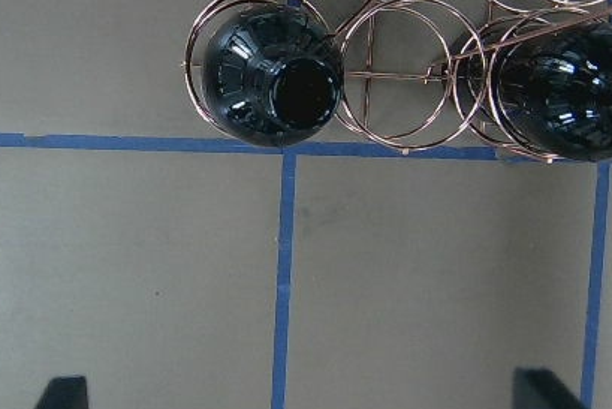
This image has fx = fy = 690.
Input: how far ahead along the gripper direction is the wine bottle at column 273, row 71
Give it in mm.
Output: 95 millimetres or so.
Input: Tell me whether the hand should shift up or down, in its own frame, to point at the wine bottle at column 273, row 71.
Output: The gripper should go up.
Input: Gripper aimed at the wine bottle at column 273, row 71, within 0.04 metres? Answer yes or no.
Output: No.
